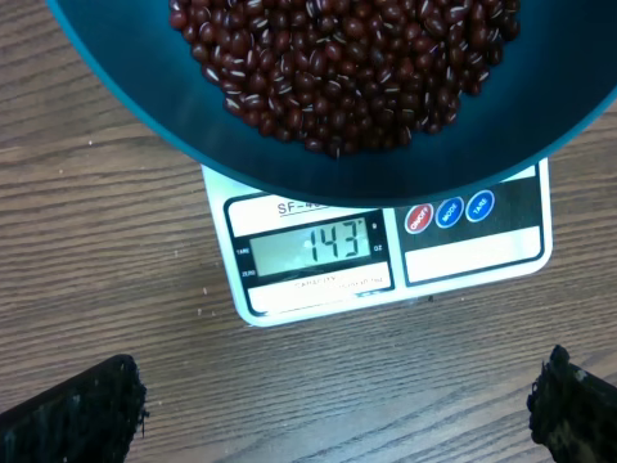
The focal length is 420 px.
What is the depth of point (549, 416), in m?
0.096
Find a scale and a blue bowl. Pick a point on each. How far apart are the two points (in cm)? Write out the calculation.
Scale: pixel (321, 261), depth ~ 19.1 cm
Blue bowl: pixel (575, 57), depth ~ 12.5 cm
Difference across the image ~ 10.4 cm
Depth difference = 19.1 - 12.5 = 6.6 cm
Distance = sqrt(difference across the image**2 + depth difference**2) = sqrt(10.4**2 + 6.6**2) = 12.3 cm
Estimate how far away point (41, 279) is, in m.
0.200
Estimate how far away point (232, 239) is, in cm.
18.5
